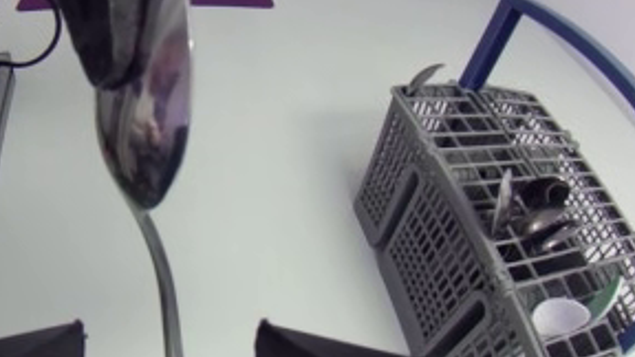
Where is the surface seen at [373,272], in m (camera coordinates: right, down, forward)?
(0.045, 0.071, 0.383)

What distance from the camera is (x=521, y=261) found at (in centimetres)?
26.1

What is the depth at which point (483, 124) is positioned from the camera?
342 millimetres

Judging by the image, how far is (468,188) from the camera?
0.295m

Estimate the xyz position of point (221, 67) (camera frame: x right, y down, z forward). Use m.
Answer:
(-0.101, -0.122, 0.531)

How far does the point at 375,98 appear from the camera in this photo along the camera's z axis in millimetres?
553

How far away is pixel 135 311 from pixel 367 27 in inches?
20.16

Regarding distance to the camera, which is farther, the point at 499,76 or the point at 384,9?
the point at 384,9

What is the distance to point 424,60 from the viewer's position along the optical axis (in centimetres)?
64.5

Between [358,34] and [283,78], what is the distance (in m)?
0.169

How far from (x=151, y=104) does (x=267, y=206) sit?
33.2 centimetres

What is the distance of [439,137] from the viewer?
323mm

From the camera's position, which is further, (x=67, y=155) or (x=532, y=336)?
(x=67, y=155)

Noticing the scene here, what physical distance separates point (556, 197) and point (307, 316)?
185mm

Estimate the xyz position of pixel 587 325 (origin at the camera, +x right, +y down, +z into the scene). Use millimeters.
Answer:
(153, 74, 238)

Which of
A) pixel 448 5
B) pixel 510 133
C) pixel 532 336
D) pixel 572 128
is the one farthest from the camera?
pixel 448 5

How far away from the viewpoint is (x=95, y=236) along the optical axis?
343mm

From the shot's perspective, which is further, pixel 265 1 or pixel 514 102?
pixel 265 1

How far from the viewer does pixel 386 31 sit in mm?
680

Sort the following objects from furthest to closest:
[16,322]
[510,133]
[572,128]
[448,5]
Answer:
1. [448,5]
2. [572,128]
3. [510,133]
4. [16,322]

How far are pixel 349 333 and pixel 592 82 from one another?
68.6 centimetres

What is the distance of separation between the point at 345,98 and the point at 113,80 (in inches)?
18.72

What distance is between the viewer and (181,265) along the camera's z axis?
1.129ft
